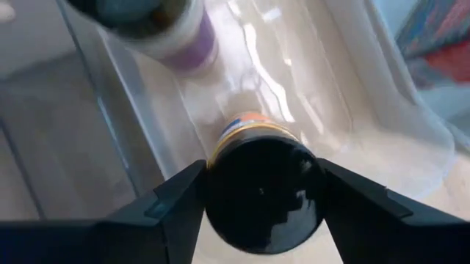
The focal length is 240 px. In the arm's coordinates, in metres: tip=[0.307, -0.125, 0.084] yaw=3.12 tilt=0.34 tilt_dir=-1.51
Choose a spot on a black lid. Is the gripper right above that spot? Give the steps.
Black lid: at (263, 192)
Spot straight below the gripper: (256, 173)
Offset right in the image ≈ 0.001 m
Offset up in the image ≈ -0.002 m
Image right, in the arm's axes = (cos(yaw), sin(yaw)) = (cos(3.12), sin(3.12)) = (-1.000, 0.022)
Image up, in the arm's axes = (-sin(yaw), cos(yaw)) = (-0.022, -1.000)
Move = offset right * image right + offset up * image up = 0.001 * (-1.000, 0.022) + (-0.002) * (-0.022, -1.000) = (-0.001, 0.002) m
Goal = tip + move = (0.307, -0.125) + (-0.001, 0.002) = (0.306, -0.123) m
Distance to move = sqrt((-0.001)^2 + 0.002^2) = 0.002 m
Lined up (within 0.02 m)? 0.002 < 0.02, so yes
